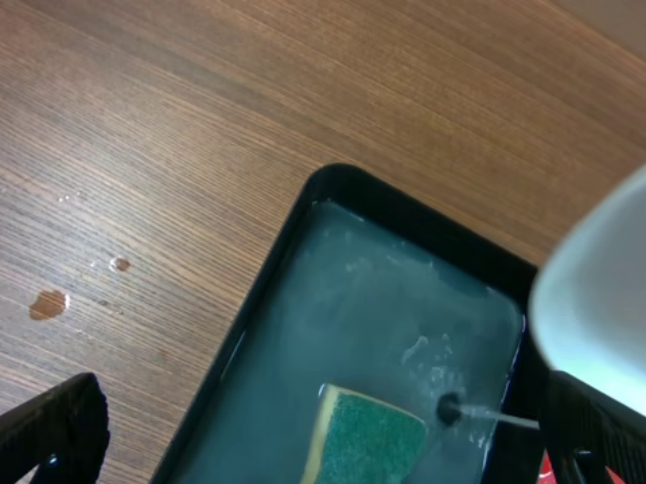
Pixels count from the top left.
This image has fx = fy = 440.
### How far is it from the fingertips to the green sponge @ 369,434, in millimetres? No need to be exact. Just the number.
153

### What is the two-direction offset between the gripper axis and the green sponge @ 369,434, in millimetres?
right 25 and down 120

